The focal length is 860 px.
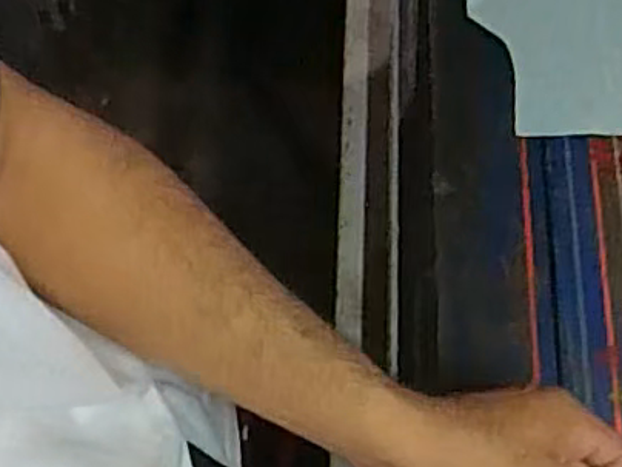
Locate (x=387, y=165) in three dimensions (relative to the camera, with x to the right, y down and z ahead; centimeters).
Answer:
(5.2, -4.6, 58.7)

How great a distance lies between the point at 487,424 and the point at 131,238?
18.8cm

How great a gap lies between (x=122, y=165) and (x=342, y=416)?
0.156 meters

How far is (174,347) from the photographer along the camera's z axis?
0.418m

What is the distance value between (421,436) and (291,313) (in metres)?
0.085

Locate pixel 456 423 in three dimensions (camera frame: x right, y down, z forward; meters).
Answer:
(0.070, 0.090, 0.405)

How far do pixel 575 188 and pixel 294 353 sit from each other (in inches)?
10.13

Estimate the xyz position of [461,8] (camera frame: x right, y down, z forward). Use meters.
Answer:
(0.110, -0.164, 0.632)

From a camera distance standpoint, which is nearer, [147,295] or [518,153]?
[147,295]

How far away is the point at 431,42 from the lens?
0.623m

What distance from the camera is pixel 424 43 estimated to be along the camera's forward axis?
0.623 meters

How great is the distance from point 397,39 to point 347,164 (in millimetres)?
104

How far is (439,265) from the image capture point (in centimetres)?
55.8

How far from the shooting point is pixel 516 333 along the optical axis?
20.96 inches

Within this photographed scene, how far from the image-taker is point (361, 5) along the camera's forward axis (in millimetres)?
641

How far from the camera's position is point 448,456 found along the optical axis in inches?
15.72

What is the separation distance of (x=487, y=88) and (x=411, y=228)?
0.378 ft

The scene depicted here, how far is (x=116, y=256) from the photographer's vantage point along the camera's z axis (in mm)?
398

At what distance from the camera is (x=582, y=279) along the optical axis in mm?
540
